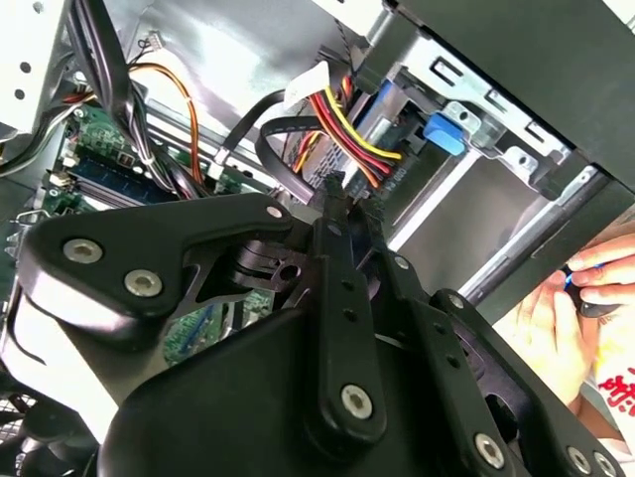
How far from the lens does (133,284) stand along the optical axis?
0.068 m

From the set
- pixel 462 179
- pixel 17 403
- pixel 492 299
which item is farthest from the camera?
pixel 17 403

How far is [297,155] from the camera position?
25.3 cm

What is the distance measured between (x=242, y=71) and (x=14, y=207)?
20.0cm

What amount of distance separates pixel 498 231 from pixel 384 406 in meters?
0.177

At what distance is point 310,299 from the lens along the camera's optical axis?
0.090 m

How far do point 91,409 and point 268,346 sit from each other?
31 millimetres

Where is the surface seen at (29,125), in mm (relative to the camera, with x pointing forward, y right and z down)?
(140, -103, -40)

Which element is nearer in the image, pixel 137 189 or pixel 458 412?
pixel 458 412

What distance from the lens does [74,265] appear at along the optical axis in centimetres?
6.6

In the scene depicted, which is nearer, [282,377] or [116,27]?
[282,377]

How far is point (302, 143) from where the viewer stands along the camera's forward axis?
24.8 centimetres

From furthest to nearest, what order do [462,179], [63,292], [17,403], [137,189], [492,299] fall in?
[17,403] → [137,189] → [462,179] → [492,299] → [63,292]

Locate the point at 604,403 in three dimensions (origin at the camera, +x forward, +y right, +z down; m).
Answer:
(0.572, 0.425, 0.246)

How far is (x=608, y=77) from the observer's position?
5.31 inches

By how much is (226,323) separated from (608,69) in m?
0.290

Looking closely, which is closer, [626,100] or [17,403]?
[626,100]

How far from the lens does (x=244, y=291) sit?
109 millimetres

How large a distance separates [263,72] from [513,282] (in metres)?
0.219

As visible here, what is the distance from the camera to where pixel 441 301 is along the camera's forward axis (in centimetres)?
11.6

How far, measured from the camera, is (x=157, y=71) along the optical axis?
261 mm

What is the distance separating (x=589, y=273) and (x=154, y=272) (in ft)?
1.365

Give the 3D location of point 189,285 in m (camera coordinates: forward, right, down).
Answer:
(0.093, -0.030, 0.012)
